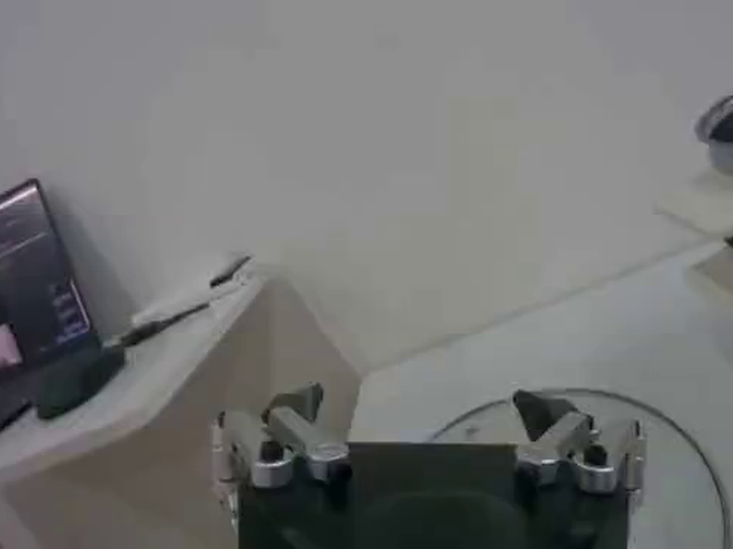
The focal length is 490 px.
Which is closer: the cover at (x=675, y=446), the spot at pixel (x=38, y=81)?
cover at (x=675, y=446)
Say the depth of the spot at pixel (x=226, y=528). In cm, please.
89.6
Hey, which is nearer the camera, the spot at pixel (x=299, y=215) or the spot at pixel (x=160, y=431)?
spot at pixel (x=299, y=215)
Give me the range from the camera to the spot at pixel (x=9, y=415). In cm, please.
54.3
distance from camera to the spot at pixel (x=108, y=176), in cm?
71.0
